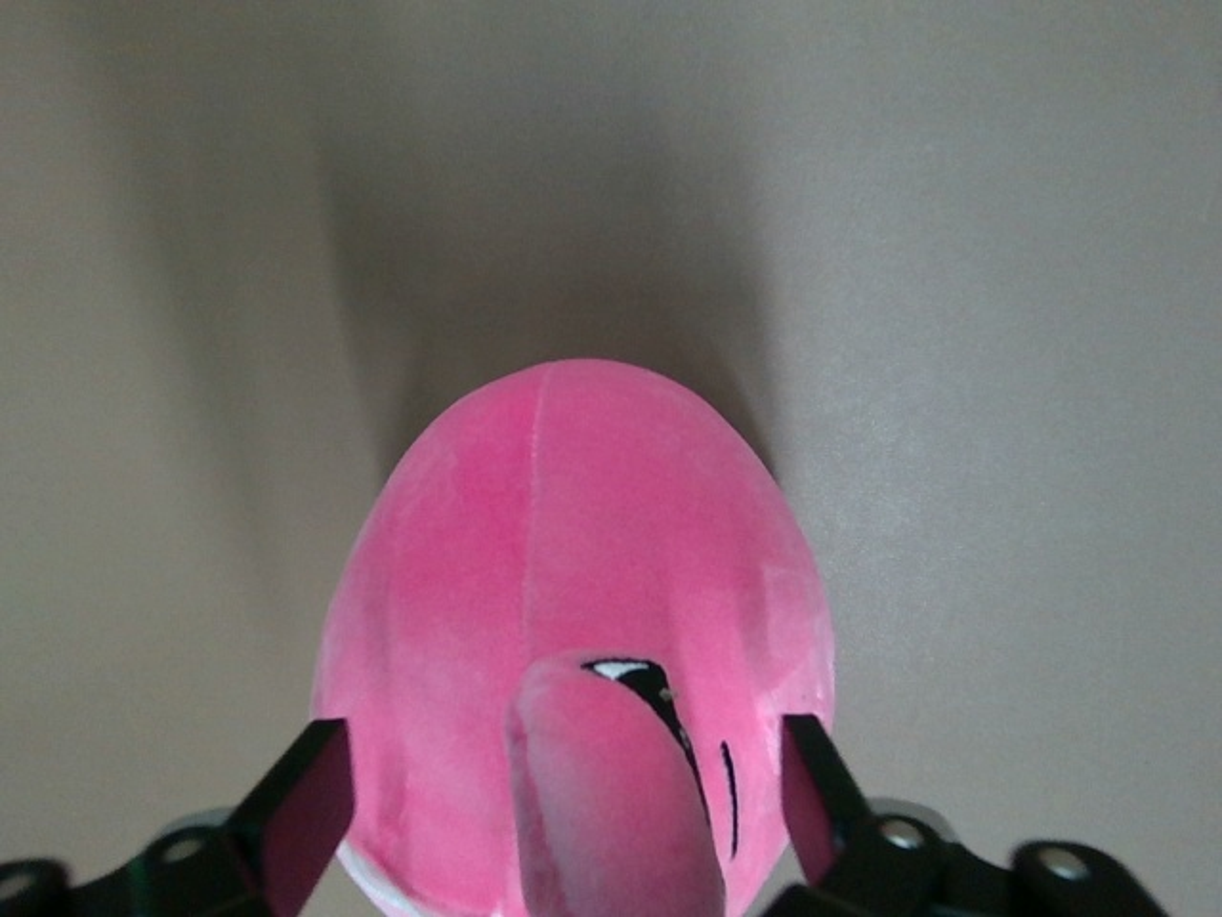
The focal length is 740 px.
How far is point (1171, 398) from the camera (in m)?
0.244
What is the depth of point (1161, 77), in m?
0.227
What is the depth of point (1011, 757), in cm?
27.8
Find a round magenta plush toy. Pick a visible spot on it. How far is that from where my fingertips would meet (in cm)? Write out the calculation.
Where the fingertips would meet: pixel (567, 731), depth ≈ 16.4 cm
Round magenta plush toy: pixel (579, 625), depth ≈ 15.6 cm
Ahead = object depth − fingertip depth = 15.6 − 16.4 = -0.8 cm
Right of the fingertips ≈ 0.3 cm
Down from the fingertips ≈ -2.5 cm
Total distance = √(ahead² + right² + down²) = √((-0.8)² + 0.3² + (-2.5)²) = 2.6 cm
